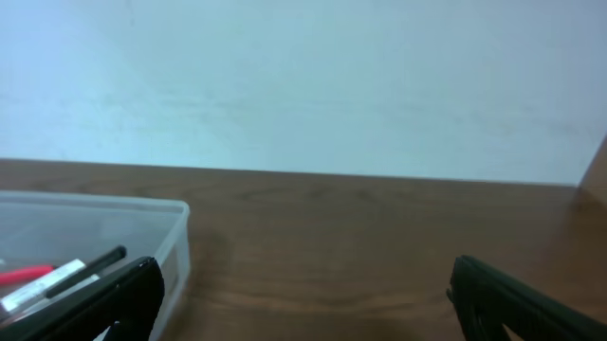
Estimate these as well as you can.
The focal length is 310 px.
Where is the white label at pixel (17, 298) vertically relative to where my hand is pointing, in the wrist camera image, in centimeters? 19.0 down
Estimate how far the white label at pixel (17, 298) sits to the left or right of the gripper tips. Report lengths in centimeters. 30.3 to the left
Would a 8.6 cm advance of the TCP along its approach vector fall short of the white label at pixel (17, 298)? Yep
